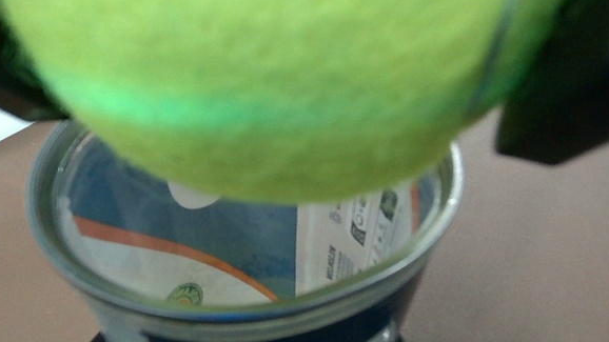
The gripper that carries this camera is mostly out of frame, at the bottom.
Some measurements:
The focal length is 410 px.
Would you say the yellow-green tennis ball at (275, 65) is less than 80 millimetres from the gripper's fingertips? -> No
